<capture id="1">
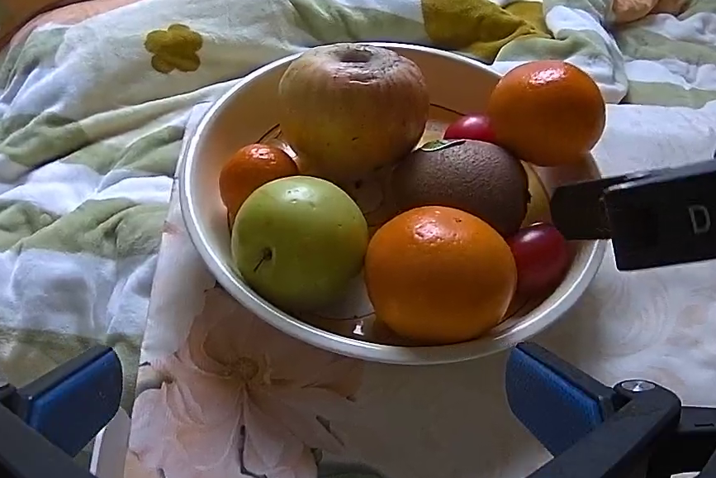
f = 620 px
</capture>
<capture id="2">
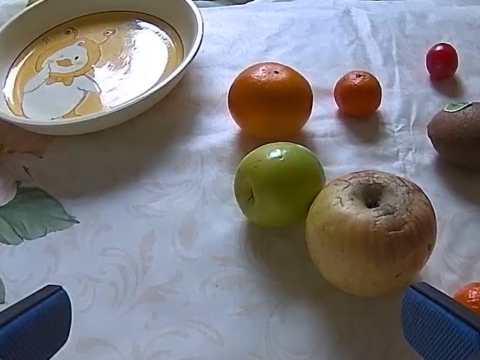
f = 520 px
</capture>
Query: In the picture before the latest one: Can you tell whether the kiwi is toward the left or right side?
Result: right
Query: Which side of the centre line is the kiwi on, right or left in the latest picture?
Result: right
